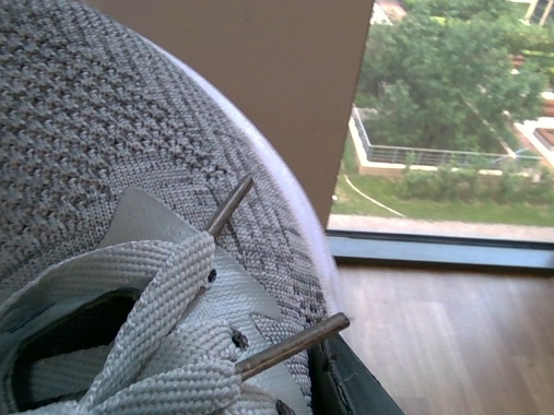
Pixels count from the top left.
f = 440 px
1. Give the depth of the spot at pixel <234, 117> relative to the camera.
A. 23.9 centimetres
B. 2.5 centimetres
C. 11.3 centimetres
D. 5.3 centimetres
C
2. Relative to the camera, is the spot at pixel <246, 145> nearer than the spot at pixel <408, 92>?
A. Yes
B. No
A
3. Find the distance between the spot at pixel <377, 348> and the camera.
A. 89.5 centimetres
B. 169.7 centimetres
A
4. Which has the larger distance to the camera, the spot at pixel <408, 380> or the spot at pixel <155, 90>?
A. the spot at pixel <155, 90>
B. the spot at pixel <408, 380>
B
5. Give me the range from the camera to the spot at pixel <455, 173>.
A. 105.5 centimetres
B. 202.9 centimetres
A
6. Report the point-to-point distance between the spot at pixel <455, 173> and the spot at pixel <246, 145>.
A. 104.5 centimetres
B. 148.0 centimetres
A
